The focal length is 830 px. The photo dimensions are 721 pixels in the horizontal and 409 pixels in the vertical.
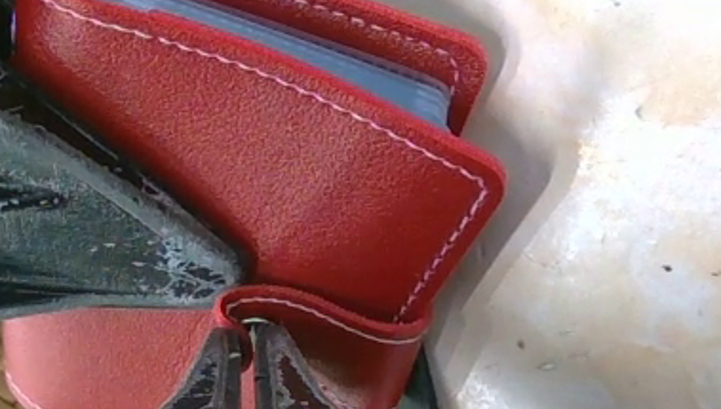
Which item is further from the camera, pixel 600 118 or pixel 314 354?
pixel 314 354

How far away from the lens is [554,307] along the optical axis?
12.6cm

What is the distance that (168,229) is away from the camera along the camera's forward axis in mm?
129

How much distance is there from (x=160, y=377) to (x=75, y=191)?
0.045 metres

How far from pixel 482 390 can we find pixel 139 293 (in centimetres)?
6.0

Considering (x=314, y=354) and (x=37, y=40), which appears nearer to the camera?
(x=37, y=40)

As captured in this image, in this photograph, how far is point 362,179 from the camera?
126mm

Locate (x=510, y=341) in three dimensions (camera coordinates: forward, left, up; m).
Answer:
(0.133, -0.024, -0.022)

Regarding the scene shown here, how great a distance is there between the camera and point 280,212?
0.428ft

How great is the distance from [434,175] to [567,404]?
4.0cm

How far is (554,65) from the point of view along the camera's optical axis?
12.2cm

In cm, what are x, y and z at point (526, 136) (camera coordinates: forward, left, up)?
(12.7, -2.5, 1.0)

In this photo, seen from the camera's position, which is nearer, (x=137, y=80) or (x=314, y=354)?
(x=137, y=80)

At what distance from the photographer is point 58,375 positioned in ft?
0.515

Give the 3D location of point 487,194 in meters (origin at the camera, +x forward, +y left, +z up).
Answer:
(0.125, -0.019, 0.001)

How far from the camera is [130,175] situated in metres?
0.127

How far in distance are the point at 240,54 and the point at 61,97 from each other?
1.17 inches

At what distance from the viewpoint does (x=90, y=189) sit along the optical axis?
125 millimetres

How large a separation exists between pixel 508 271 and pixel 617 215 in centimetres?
2.1

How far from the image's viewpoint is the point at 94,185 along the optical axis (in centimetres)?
12.3

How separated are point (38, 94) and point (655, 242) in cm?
9.1
